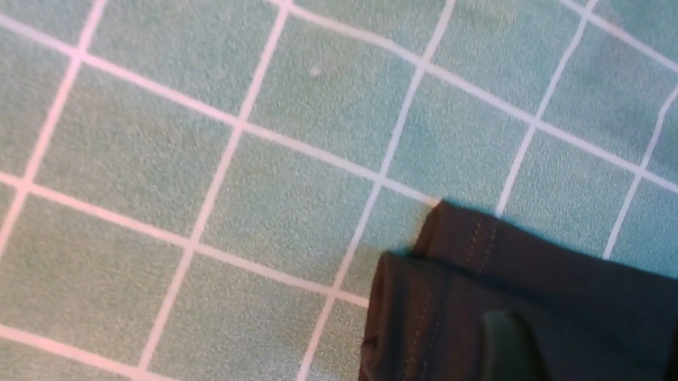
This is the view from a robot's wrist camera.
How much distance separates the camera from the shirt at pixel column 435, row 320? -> Roughly 7.3 inches.
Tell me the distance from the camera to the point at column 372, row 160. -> Roughly 7.3 inches.
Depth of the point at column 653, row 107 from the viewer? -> Roughly 8.2 inches.
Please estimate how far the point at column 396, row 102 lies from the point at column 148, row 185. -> Roughly 3.1 inches.
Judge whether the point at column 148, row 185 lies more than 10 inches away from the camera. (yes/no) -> No.
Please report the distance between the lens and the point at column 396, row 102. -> Roughly 7.4 inches.
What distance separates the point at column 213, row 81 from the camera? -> Roughly 6.9 inches.
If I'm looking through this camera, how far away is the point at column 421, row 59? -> Roughly 7.4 inches.
